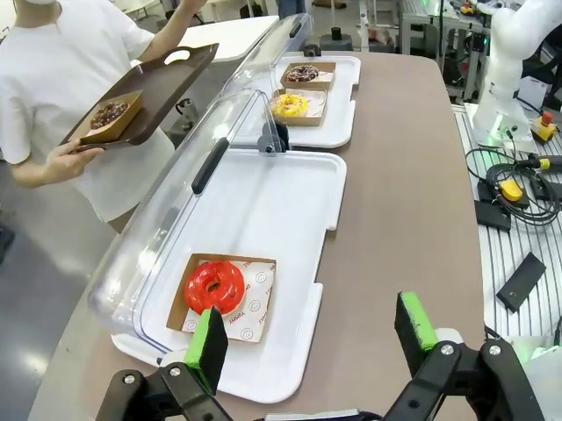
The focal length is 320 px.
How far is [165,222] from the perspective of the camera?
33.9cm

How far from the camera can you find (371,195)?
22.22 inches

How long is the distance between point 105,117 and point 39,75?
8.00 inches

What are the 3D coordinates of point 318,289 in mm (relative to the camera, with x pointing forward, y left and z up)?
(435, -53, -105)

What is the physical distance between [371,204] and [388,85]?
0.452 m

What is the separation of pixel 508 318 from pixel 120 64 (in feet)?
3.501

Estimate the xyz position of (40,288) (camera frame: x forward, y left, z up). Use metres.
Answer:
(1.588, 1.534, -0.474)

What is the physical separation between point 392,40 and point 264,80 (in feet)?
7.833

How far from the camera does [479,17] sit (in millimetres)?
1670

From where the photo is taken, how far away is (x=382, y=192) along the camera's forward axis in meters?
0.565

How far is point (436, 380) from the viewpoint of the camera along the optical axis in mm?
74

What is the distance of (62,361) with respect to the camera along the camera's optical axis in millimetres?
1240

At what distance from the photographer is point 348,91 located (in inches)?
30.60

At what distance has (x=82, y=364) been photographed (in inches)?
48.50

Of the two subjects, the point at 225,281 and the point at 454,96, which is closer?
the point at 225,281

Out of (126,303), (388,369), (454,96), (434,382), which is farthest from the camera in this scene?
(454,96)

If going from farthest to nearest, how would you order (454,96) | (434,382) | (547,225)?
(454,96) → (547,225) → (434,382)

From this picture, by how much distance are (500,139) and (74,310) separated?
209.6 cm

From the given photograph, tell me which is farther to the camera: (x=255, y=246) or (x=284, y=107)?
(x=284, y=107)

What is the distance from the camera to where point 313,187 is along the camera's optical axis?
1.928 ft

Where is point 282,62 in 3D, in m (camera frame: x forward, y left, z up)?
(0.933, -0.005, 0.484)

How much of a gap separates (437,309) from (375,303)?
9.5cm

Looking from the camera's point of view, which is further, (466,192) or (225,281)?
(466,192)
